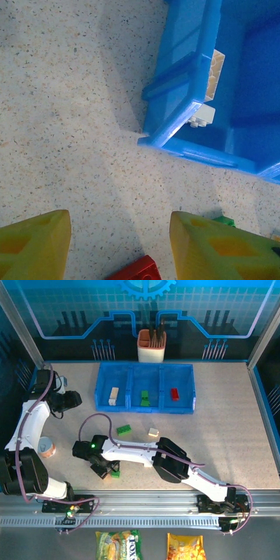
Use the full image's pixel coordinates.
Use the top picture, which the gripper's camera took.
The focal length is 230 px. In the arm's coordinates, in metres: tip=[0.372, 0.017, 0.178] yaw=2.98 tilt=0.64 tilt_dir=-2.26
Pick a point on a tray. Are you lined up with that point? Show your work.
Tray: at (181, 111)
Spot straight below the gripper: (68, 181)
Gap right in the picture ≈ 0.076 m
Gap up in the picture ≈ 0.064 m
Picture right, in the arm's axes = (cos(yaw), sin(yaw)) = (cos(2.98), sin(2.98)) = (-0.987, 0.161)
Picture up, in the arm's axes = (-sin(yaw), cos(yaw)) = (-0.161, -0.987)
Move = gap right · picture right + gap up · picture up = 0.076 · (-0.987, 0.161) + 0.064 · (-0.161, -0.987) = (-0.085, -0.051) m
Goal = tip + move = (0.372, 0.017) + (-0.085, -0.051) = (0.287, -0.034) m
Length of the move = √((-0.085)² + (-0.051)²) = 0.099 m
Lined up (within 0.02 m)? 0.099 ≥ 0.02, so no
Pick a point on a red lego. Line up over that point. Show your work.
Red lego: at (135, 270)
Spot straight below the gripper: (68, 181)
Gap right in the picture ≈ 0.073 m
Gap up in the picture ≈ -0.100 m
Picture right, in the arm's axes = (cos(yaw), sin(yaw)) = (cos(2.98), sin(2.98)) = (-0.987, 0.161)
Picture up, in the arm's axes = (-sin(yaw), cos(yaw)) = (-0.161, -0.987)
Move = gap right · picture right + gap up · picture up = 0.073 · (-0.987, 0.161) + (-0.100) · (-0.161, -0.987) = (-0.056, 0.110) m
Goal = tip + move = (0.372, 0.017) + (-0.056, 0.110) = (0.316, 0.127) m
Length of the move = √((-0.056)² + 0.110²) = 0.123 m
Lined up to begin with (within 0.02 m)? 0.123 ≥ 0.02, so no
